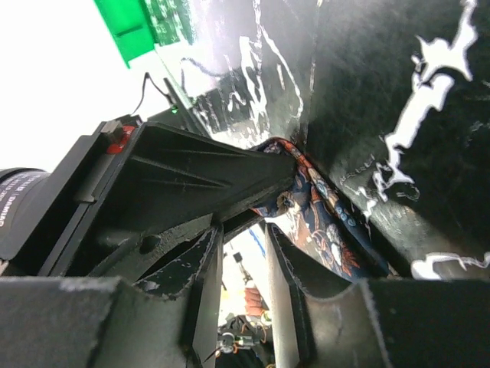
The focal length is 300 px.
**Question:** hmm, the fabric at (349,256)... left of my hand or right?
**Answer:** Right

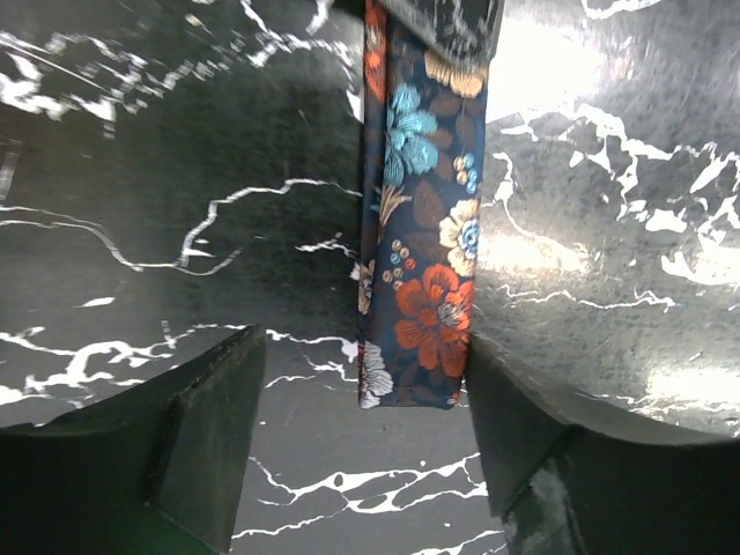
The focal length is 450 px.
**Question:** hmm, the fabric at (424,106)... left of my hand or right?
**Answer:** Right

